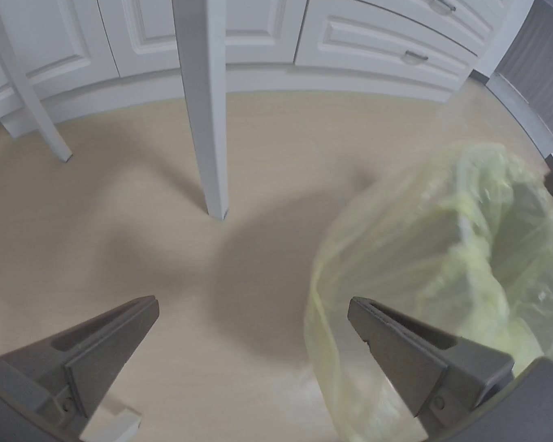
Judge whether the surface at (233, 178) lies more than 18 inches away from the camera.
no
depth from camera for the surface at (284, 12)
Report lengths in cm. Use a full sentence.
The distance from the camera to the surface at (284, 12) is 30.5 centimetres.
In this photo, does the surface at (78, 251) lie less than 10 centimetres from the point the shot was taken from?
no
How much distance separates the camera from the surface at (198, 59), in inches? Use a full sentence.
The camera sees the surface at (198, 59) at a depth of 4.1 inches.
